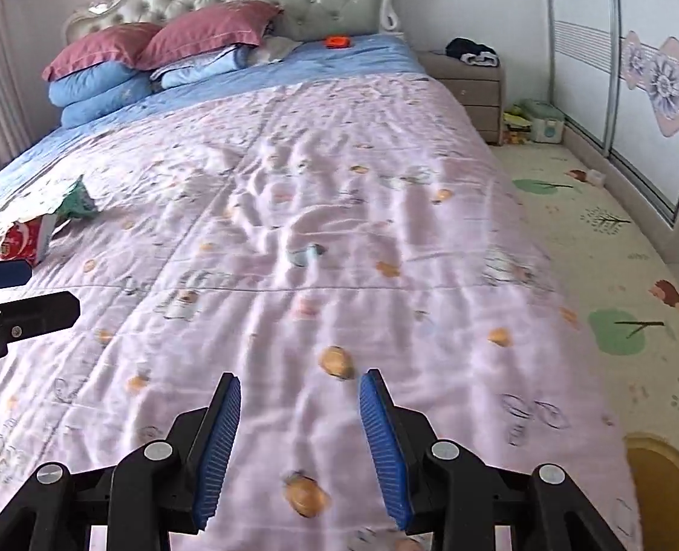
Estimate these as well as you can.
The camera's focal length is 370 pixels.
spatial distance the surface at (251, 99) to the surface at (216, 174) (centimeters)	38.9
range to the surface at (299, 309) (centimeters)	23.0
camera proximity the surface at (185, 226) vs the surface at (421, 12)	surface at (185, 226)
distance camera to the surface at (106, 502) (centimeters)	5.6
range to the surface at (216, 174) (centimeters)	42.7
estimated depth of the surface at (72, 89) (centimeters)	133.4
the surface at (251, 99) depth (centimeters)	72.0
